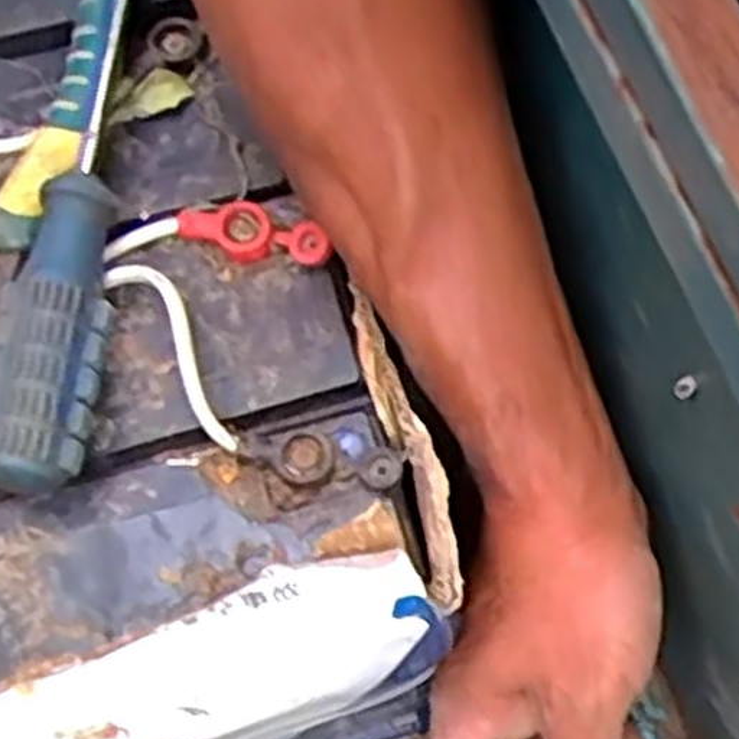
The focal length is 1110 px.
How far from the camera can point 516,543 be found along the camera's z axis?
32.2 cm

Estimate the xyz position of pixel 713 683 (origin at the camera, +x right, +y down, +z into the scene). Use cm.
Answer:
(12.4, 11.3, 38.2)

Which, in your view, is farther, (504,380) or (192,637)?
(504,380)

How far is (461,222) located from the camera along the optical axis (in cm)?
30.6

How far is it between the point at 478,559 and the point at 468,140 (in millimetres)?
121

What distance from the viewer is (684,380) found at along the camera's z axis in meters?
0.305

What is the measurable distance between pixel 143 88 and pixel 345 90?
0.122 metres

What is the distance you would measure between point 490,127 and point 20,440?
152 mm

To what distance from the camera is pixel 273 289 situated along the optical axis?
359mm

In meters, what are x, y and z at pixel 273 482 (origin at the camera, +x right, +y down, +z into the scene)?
(-0.028, 0.034, 0.336)

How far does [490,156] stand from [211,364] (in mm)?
106

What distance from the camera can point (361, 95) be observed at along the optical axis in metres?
0.290

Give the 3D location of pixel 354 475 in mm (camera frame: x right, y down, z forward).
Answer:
(-4, 32, 336)

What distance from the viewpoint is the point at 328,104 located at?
0.293m

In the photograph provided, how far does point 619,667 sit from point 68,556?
163mm

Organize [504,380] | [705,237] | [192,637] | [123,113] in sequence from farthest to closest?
[123,113] → [504,380] → [192,637] → [705,237]

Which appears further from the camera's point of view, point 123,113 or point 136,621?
point 123,113

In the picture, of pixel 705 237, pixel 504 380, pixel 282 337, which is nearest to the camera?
pixel 705 237

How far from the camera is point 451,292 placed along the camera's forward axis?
1.010ft

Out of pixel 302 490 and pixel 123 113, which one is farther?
pixel 123 113

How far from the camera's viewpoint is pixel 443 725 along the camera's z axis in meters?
0.337

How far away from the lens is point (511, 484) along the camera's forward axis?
1.051 feet

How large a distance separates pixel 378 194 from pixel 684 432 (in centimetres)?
11.3
